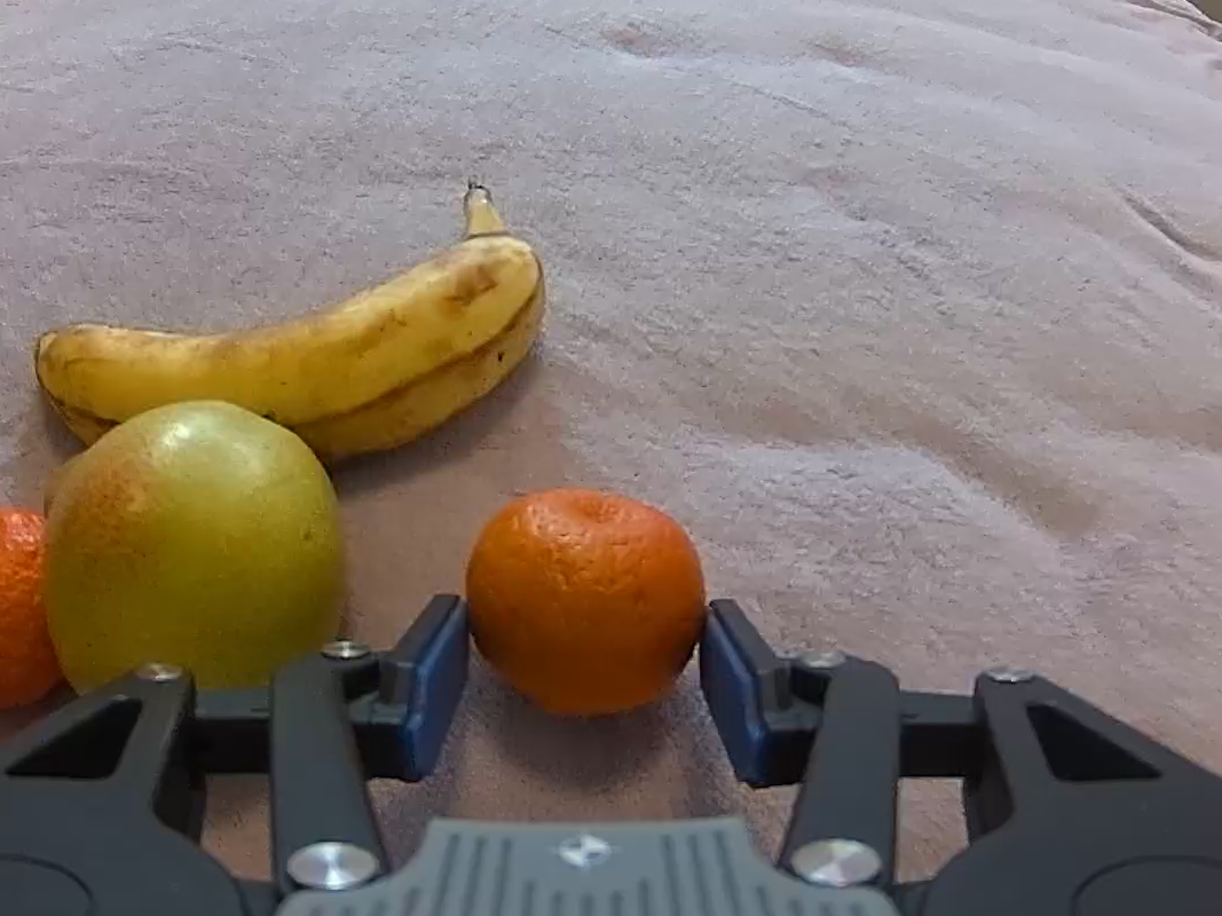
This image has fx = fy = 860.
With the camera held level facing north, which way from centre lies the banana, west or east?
west
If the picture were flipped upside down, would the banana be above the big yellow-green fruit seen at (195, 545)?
no
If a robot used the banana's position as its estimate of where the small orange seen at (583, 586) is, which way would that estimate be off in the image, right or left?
left
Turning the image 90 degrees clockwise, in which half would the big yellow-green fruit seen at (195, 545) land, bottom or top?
top
